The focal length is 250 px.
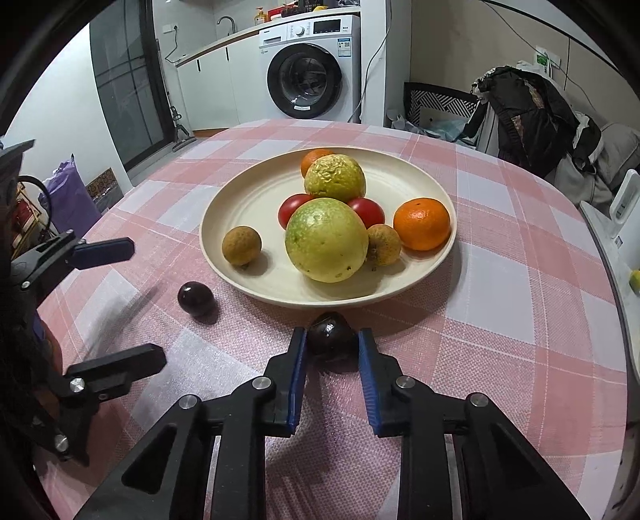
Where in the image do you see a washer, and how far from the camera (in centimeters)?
[310, 76], 115.4 centimeters

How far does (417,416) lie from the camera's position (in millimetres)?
64

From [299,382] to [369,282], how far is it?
0.080 m

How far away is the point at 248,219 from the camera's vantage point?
201 mm

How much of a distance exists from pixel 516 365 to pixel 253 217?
8.95 inches

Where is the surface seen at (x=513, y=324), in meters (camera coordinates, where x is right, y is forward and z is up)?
(0.120, 0.127, -0.031)

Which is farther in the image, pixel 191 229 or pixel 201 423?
pixel 191 229

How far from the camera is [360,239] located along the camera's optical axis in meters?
0.125

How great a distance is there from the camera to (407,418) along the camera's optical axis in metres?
0.067

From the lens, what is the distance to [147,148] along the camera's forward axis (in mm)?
1680

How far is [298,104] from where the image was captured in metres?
1.190

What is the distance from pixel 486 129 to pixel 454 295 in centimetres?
107.8

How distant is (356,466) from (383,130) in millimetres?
433

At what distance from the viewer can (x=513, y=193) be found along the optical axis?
0.229m

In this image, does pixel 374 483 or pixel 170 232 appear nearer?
pixel 374 483

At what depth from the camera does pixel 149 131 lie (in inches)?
63.52

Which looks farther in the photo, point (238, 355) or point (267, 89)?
point (267, 89)

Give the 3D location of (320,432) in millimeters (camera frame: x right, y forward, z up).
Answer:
(-5, 101, -74)

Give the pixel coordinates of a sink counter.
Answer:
(225, 40)
